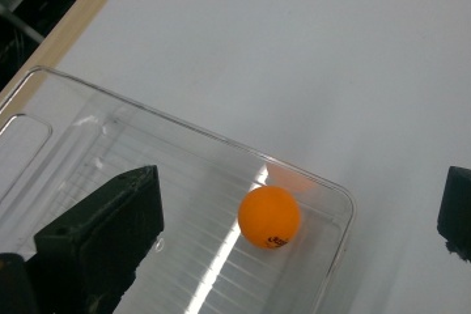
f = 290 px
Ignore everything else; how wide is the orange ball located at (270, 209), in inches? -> 1.5 inches
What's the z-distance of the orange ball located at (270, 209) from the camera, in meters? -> 0.173 meters
